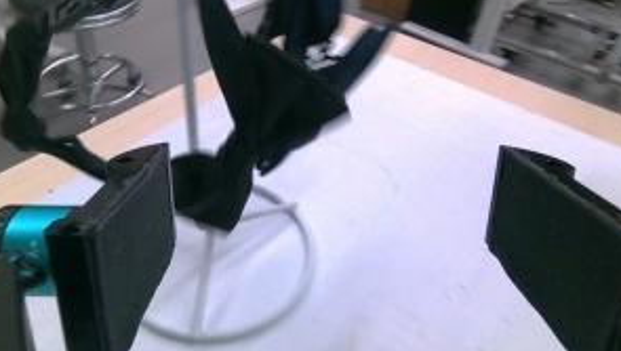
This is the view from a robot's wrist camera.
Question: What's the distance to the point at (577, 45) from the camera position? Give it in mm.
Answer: 2181 millimetres

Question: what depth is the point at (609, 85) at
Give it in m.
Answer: 1.864 metres

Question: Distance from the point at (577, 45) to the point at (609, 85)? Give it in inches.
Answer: 16.2 inches

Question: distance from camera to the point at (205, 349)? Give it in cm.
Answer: 26.4 centimetres

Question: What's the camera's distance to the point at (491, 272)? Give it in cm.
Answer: 33.1 centimetres

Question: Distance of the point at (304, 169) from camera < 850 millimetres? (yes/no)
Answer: yes

